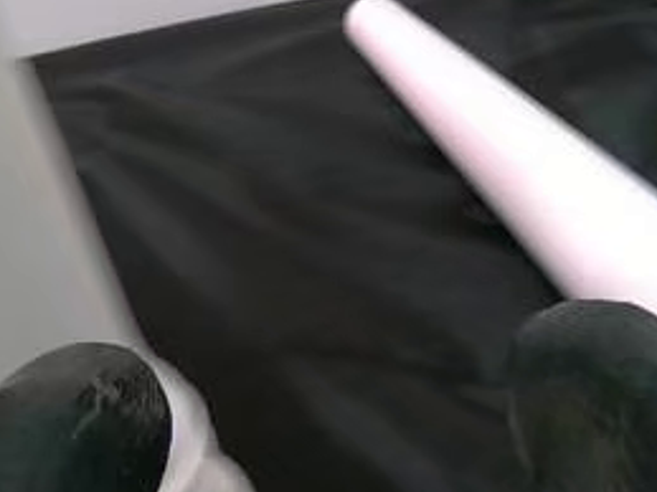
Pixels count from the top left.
[request] Is the spot at pixel x=584, y=457 at a shallower depth than the spot at pixel x=320, y=270?
a) Yes
b) No
[reply] a) Yes
[request] Is the spot at pixel x=442, y=112 at a shallower depth than the spot at pixel x=582, y=437?
a) No
b) Yes
[reply] a) No
[request] Is the spot at pixel x=526, y=249 at a shallower depth than the spot at pixel x=338, y=467?
a) No
b) Yes
[reply] a) No
[request] Length of the straight line joining the spot at pixel x=582, y=437 and the spot at pixel x=338, y=467?
a) 138 mm
b) 268 mm
c) 519 mm
d) 71 mm
[reply] a) 138 mm
